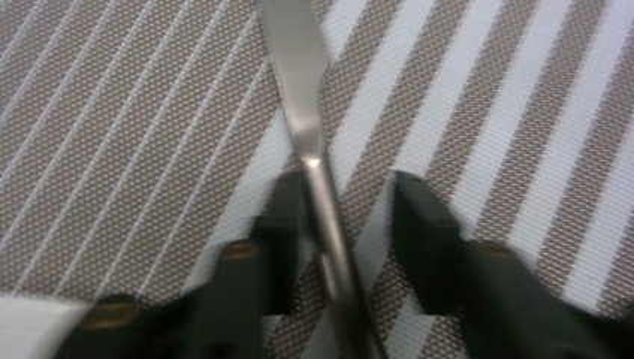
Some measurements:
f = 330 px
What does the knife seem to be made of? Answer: It seems to be made of a silvery metal, perhaps stainless steel.
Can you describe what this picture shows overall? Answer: A silver table knife lies on a woven-looking surface with brown and white stripes. Blurry dark gripper fingers reach in from the bottom on either side of it. Part of something pale is visible at the lower left.
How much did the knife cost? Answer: Can't tell from the photo.
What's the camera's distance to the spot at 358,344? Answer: Roughly 100 mm
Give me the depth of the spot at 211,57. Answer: Roughly 118 mm
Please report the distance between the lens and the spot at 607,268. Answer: Roughly 106 mm
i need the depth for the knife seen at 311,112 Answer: Roughly 113 mm
